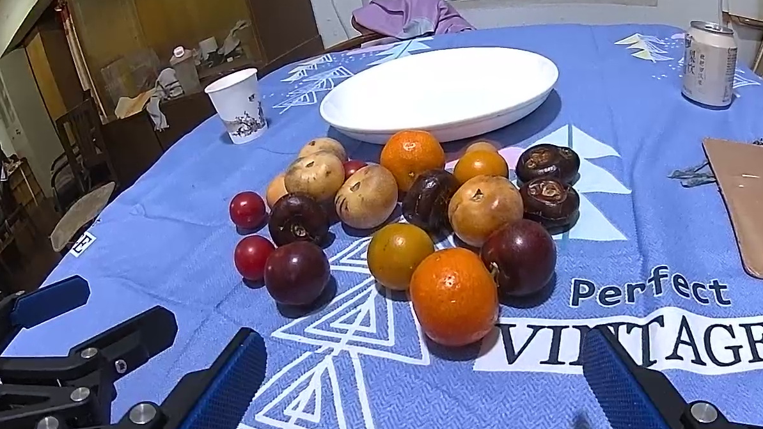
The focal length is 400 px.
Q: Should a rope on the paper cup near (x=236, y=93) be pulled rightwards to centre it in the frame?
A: Yes
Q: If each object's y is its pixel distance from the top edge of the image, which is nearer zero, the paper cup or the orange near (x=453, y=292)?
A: The paper cup
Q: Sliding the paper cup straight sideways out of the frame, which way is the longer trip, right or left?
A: Right
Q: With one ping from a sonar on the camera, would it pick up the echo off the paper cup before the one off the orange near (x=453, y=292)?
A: No
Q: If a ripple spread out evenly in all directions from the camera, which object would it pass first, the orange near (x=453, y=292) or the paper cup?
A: The orange
